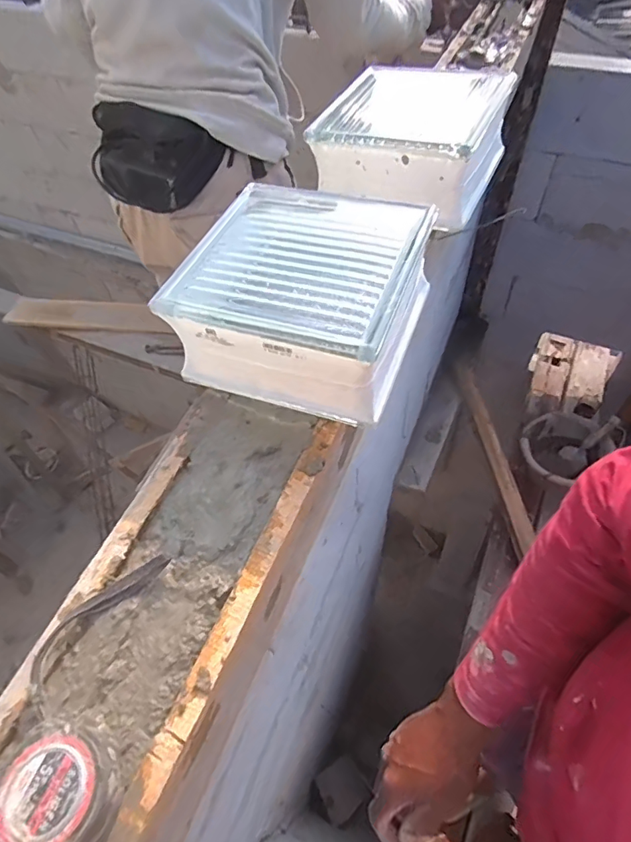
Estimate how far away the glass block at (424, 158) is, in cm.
58.7
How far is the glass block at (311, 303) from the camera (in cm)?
43.7
